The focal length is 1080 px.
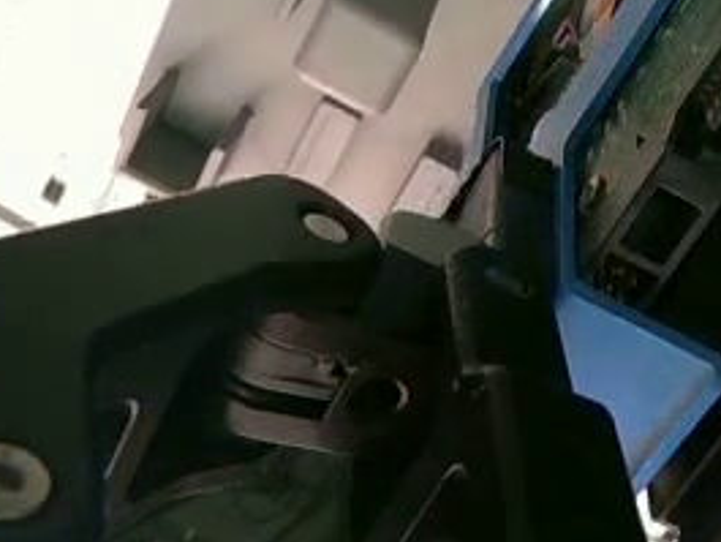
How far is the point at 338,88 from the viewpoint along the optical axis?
1.030 feet

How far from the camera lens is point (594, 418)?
96mm

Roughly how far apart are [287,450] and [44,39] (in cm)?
41.0

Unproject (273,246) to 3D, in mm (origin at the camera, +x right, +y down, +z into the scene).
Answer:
(-8, -2, 108)

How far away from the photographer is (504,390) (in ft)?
0.31

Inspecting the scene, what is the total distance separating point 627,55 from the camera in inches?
5.93

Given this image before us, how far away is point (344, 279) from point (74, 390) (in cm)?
3.4

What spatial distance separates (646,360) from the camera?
12.7cm

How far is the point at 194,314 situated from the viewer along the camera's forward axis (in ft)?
0.32

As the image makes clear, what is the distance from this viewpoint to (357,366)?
11.4 centimetres

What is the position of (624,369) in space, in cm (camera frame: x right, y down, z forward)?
(3.2, 1.2, 12.8)

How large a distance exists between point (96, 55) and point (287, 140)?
0.289 feet

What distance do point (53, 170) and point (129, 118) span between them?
0.05m

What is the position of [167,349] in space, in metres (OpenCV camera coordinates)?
(-0.016, 0.007, 0.097)

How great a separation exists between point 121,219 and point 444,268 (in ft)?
0.11

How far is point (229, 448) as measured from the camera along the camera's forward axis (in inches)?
4.38

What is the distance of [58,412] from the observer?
82 mm
